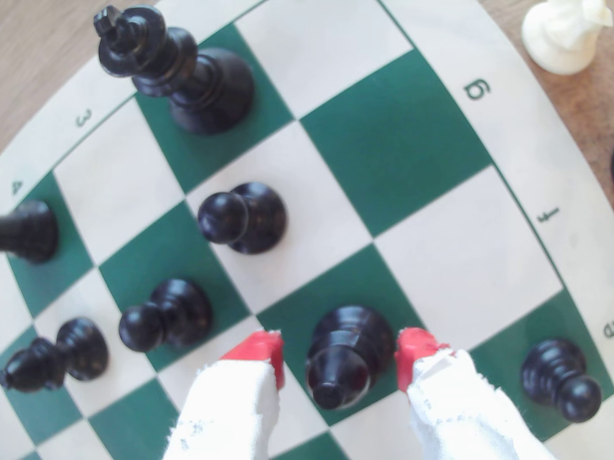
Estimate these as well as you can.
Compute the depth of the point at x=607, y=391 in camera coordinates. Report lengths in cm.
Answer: It's 12.1 cm away.
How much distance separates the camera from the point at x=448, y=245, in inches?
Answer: That's 5.1 in.
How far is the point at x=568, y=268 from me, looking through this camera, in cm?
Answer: 12.4 cm.
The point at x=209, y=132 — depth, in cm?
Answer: Roughly 13.8 cm.
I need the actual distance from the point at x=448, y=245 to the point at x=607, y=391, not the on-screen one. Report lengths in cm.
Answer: Roughly 6.4 cm in a straight line.
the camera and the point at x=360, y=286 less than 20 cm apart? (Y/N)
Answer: Y
